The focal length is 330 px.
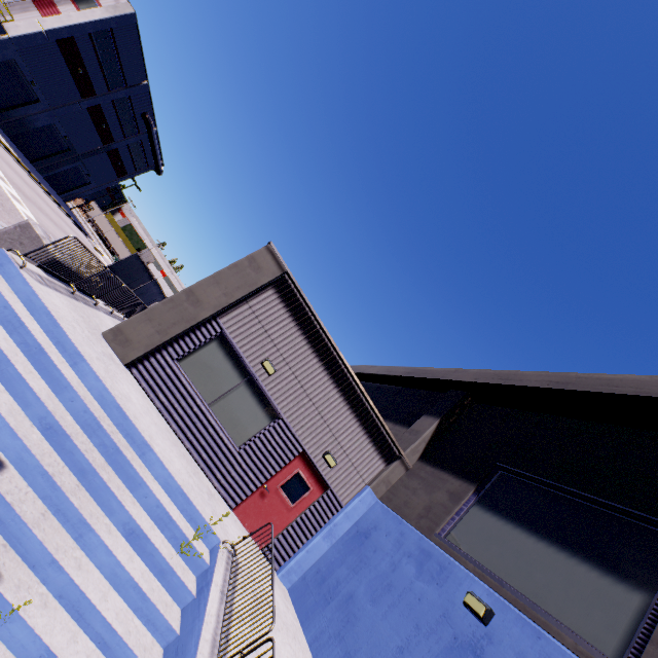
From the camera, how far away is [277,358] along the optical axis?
32.2 ft

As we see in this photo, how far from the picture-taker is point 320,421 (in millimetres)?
10148

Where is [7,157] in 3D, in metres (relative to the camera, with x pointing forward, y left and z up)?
(26.08, 25.47, 13.57)

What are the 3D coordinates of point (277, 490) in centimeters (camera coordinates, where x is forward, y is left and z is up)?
(960, 152, -473)

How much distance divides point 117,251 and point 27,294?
86647 mm

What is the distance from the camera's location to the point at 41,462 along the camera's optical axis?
4.36 metres

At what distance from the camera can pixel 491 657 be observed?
17.9 feet

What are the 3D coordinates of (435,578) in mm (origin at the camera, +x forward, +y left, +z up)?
(7145, -2311, -5414)

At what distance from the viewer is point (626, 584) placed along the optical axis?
542cm

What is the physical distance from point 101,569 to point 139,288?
27.9 meters

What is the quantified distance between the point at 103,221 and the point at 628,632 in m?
96.9

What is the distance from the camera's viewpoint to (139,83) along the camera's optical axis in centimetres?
3616

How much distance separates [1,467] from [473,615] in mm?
7619

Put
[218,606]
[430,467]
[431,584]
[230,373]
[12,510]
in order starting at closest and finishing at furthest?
[12,510], [218,606], [431,584], [230,373], [430,467]

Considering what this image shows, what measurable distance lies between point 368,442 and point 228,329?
5687 mm

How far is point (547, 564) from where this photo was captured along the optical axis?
20.7ft

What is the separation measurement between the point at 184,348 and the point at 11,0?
125 ft

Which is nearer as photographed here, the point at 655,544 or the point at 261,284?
the point at 655,544

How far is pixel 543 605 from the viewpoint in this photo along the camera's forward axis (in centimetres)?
579

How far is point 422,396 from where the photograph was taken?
14242 millimetres

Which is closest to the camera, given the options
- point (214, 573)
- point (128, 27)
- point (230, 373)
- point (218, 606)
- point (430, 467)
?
point (218, 606)
